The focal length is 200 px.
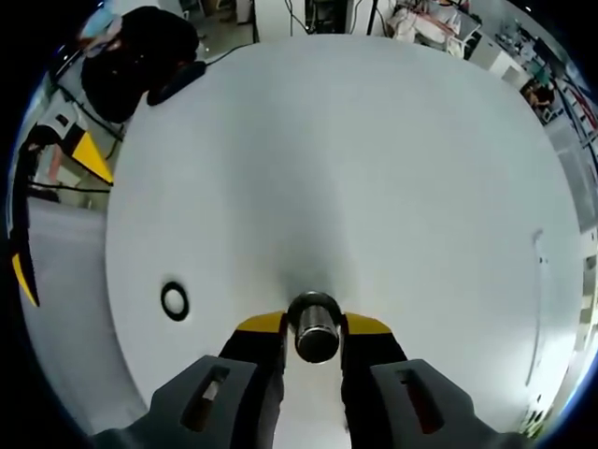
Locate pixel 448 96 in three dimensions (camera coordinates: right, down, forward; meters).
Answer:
(0.217, -0.201, 0.192)

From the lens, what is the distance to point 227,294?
0.14 meters

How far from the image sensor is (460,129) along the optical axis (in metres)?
0.17

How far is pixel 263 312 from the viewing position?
0.14 m

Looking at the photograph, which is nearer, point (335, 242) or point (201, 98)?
point (335, 242)

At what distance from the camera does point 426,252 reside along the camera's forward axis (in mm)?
143

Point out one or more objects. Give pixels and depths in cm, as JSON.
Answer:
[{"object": "large bolt", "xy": [317, 329], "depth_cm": 7.4}]

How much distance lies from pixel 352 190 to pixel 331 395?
0.17 meters

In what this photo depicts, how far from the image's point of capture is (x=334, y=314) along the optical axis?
4.67 inches

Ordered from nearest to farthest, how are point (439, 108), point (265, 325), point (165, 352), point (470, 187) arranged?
point (265, 325) → point (165, 352) → point (470, 187) → point (439, 108)

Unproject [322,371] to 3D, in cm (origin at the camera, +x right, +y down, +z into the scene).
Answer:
(1.2, 11.0, 12.3)

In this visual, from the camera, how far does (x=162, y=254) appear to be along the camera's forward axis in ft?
0.49

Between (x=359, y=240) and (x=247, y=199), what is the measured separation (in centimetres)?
9.5

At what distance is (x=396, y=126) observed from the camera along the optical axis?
0.17 metres

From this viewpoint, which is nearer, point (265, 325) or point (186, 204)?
point (265, 325)

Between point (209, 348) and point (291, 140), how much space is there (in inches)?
7.73

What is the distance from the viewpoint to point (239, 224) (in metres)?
0.15

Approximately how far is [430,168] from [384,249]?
0.10m
